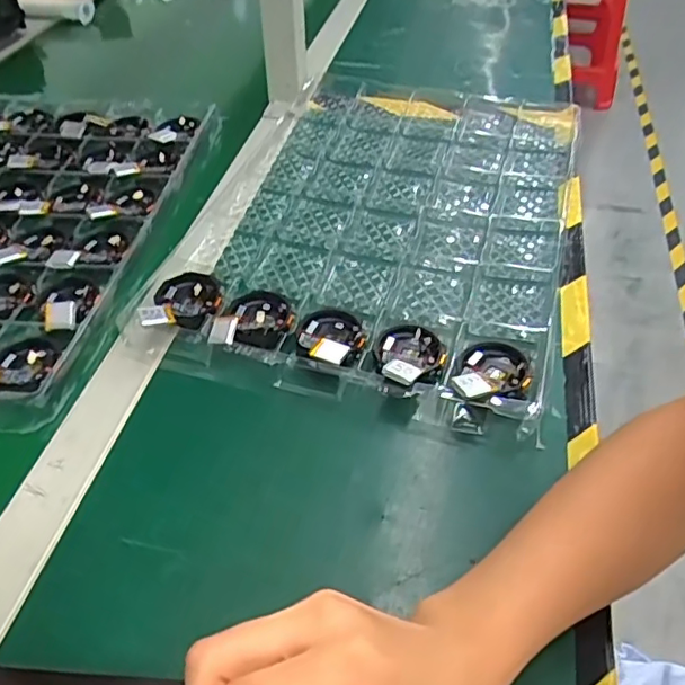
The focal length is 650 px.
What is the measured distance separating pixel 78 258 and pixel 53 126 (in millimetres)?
262

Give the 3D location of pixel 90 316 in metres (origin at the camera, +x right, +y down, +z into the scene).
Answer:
(-0.192, -0.020, 0.497)

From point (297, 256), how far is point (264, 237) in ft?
0.13

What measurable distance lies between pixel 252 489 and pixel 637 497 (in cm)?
21.3

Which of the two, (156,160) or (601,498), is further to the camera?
(156,160)

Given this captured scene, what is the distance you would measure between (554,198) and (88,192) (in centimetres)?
44.1

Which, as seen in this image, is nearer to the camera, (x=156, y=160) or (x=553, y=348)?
(x=553, y=348)

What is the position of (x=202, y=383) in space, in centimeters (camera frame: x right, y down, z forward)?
(-9.6, 2.8, 44.4)

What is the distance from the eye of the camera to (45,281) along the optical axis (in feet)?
1.73

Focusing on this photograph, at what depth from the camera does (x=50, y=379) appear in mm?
438

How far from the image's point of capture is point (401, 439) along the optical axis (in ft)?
1.36

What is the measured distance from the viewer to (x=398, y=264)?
53.3 cm

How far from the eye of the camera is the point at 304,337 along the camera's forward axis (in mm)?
458

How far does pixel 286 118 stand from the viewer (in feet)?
2.31

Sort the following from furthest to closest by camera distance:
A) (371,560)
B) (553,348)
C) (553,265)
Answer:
1. (553,265)
2. (553,348)
3. (371,560)

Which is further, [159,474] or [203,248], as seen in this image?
[203,248]

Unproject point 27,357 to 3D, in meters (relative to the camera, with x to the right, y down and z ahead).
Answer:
(-0.218, 0.011, 0.450)

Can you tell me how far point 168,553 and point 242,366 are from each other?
5.21 inches

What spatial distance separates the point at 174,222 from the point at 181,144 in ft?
0.41

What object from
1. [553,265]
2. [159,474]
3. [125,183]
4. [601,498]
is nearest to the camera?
[601,498]

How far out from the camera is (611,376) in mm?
1444

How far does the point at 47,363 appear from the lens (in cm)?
46.1

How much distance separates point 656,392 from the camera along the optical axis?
1.45 m
